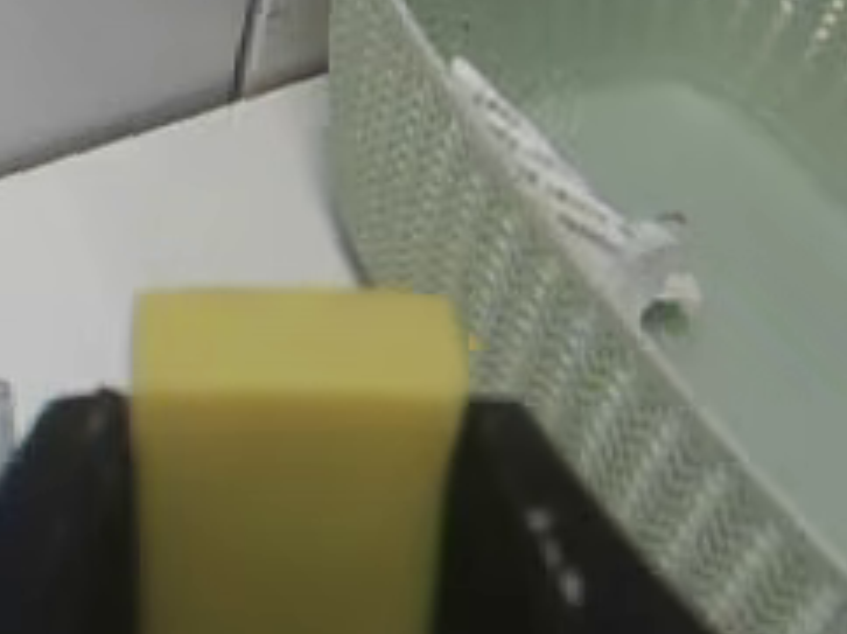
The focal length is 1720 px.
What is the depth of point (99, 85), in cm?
40.6
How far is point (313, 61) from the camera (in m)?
0.445
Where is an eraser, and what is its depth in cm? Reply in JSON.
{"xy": [288, 586], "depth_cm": 10.9}
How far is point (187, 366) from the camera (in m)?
0.105
